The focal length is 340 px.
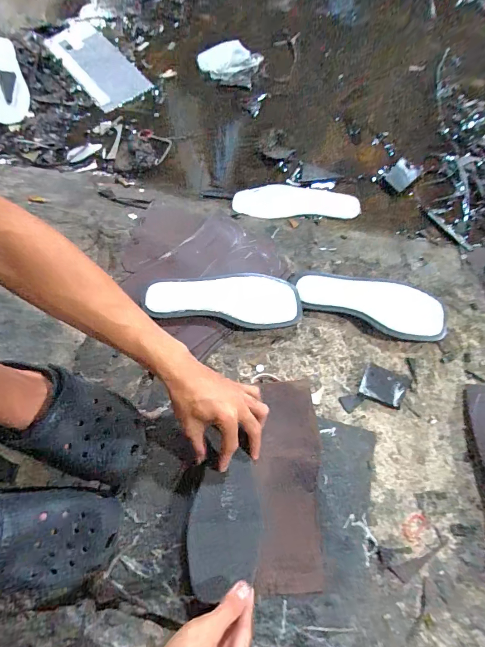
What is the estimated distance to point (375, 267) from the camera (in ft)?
1.92

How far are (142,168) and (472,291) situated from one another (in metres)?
0.67

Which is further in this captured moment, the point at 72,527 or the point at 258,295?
the point at 258,295

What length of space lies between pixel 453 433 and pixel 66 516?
53.2 cm

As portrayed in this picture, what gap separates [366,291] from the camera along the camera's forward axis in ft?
1.78

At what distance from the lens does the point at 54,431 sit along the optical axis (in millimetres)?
427

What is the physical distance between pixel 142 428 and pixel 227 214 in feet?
1.32

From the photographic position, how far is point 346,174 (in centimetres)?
69.4

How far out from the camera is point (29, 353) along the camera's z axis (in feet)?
1.71

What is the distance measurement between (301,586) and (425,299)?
17.05 inches

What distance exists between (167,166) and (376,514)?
731 mm

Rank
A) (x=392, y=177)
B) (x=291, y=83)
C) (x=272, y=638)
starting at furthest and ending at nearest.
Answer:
1. (x=291, y=83)
2. (x=392, y=177)
3. (x=272, y=638)

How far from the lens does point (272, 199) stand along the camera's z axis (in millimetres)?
675

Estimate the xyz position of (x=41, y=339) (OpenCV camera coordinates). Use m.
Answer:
(-0.311, 0.024, 0.529)

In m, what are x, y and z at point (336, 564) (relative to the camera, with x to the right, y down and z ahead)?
(0.116, 0.298, 0.423)

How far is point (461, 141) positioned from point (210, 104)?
556mm

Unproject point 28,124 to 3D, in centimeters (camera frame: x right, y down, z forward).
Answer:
(-46.9, -43.7, 74.8)

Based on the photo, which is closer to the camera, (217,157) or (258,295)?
(258,295)

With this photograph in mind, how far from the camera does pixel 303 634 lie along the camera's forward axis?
0.40 meters

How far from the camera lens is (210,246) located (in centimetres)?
56.4

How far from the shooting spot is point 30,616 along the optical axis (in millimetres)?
414

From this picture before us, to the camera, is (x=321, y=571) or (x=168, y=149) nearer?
(x=321, y=571)

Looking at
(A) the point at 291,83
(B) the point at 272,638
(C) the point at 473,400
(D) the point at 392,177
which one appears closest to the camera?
(B) the point at 272,638
